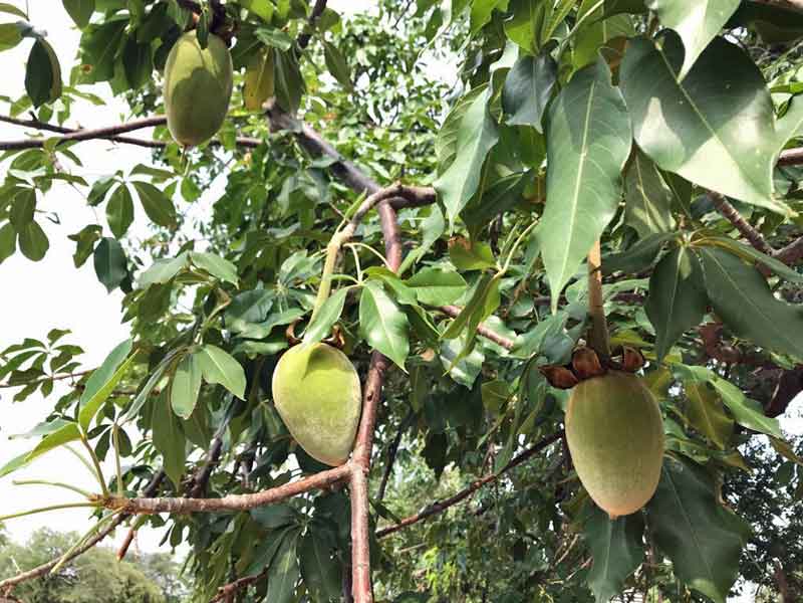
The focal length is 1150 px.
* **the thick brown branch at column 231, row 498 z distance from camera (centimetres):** 96.2
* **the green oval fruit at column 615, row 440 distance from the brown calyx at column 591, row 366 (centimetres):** 6.8
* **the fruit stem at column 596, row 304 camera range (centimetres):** 93.0
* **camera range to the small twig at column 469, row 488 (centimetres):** 163.3
